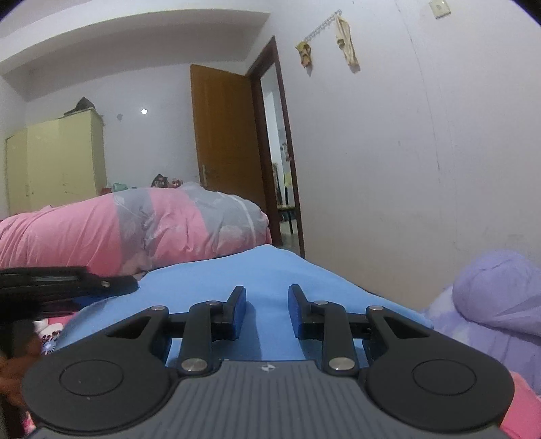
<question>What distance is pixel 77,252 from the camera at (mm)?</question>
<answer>571 millimetres</answer>
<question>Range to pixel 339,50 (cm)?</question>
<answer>110.2 centimetres</answer>
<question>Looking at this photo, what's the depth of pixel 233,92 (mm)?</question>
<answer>2289 millimetres</answer>
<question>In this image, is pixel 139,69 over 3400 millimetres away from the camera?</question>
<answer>no</answer>
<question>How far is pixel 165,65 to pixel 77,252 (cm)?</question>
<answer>249.4 centimetres</answer>
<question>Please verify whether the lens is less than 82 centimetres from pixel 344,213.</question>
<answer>no</answer>
